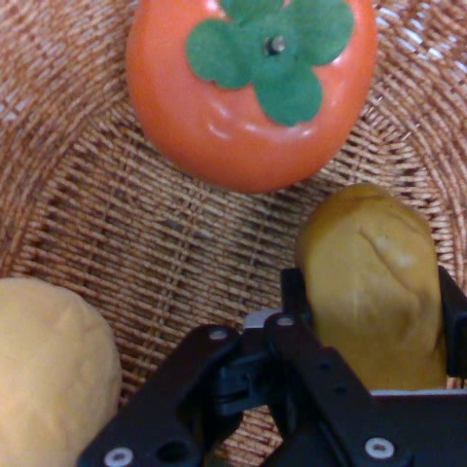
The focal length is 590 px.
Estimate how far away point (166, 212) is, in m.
0.244
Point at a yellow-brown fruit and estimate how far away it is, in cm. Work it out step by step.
Pixel: (377, 291)
Opposite edges: (306, 296), (439, 282)
Size in pixels = √((439 - 306)² + (296 - 282)²) = 134 px
Physical size ≈ 3.8 cm
Depth = focal length · physical size / size in pixels = 590 · 3.8 / 134 = 16.7 cm
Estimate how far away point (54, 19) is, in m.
0.223
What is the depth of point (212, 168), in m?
0.195
